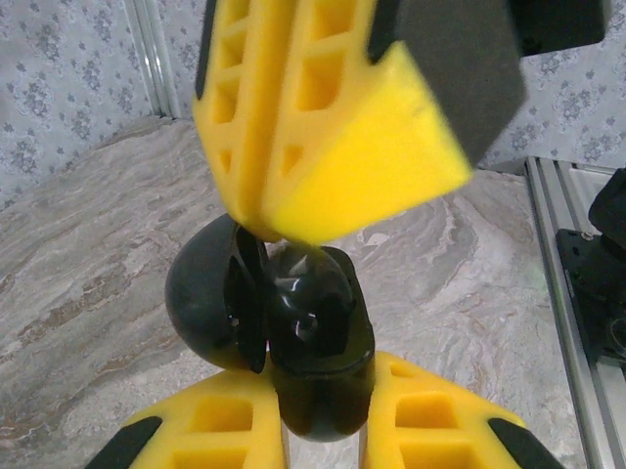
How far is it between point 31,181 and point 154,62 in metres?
0.33

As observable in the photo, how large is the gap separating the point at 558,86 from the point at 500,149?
0.422 ft

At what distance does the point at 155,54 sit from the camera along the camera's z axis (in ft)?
2.45

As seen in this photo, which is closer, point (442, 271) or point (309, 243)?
point (309, 243)

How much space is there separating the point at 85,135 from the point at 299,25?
0.72 meters

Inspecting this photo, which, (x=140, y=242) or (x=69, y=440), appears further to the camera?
(x=140, y=242)

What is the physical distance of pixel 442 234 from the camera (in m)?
0.51

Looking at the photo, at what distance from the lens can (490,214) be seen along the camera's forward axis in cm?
54.2

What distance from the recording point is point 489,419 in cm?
6.1

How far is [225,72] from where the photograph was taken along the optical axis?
0.288 feet

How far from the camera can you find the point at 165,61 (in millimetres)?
762

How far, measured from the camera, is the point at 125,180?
58.3 centimetres

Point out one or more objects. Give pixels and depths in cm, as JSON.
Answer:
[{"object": "black charging case", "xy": [318, 337], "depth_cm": 7.0}]

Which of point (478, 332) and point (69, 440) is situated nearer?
point (69, 440)

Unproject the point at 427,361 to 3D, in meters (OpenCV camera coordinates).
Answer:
(0.104, 0.119, 0.363)

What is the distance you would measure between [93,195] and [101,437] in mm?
363

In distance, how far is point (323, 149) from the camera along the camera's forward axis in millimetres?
63

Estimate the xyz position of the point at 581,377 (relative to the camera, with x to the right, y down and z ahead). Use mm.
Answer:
(246, 133, 354)
